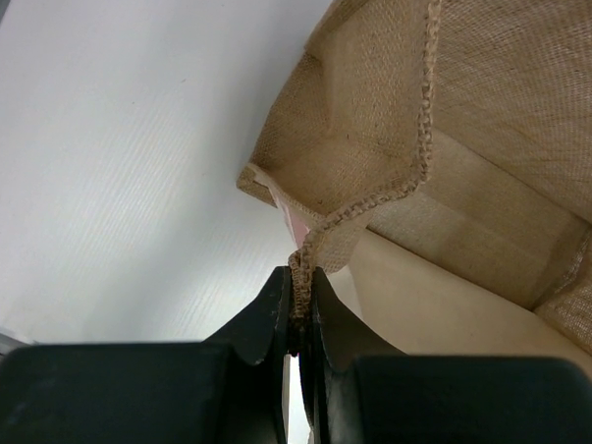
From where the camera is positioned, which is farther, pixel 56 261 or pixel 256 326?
pixel 56 261

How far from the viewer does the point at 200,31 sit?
312mm

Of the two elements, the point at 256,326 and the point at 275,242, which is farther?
the point at 275,242

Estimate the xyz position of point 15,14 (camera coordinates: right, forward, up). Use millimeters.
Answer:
(-217, 296, 160)

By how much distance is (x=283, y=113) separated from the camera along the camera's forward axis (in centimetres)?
31.4

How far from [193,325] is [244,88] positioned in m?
0.216

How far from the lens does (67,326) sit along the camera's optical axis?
339 mm

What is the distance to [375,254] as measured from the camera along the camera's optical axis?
0.320 meters

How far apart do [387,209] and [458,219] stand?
0.068m

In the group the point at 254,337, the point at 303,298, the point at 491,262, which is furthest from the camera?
the point at 491,262

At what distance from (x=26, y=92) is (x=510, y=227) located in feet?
1.400

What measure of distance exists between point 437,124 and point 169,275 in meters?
0.266

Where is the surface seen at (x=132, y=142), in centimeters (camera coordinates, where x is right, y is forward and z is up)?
(-13.7, 32.1, 6.6)

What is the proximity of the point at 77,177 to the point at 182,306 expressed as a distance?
0.143 m

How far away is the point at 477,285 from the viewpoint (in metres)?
0.347

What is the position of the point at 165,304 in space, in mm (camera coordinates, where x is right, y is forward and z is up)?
(-119, 346, -74)

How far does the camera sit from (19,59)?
0.301 metres

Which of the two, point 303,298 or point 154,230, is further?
point 154,230

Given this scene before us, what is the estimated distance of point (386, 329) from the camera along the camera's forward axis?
0.307 m

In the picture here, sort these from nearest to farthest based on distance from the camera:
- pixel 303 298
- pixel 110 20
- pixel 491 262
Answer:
1. pixel 303 298
2. pixel 110 20
3. pixel 491 262

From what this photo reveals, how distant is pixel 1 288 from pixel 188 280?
0.519 feet

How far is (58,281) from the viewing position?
33.2cm

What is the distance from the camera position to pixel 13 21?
0.296 metres
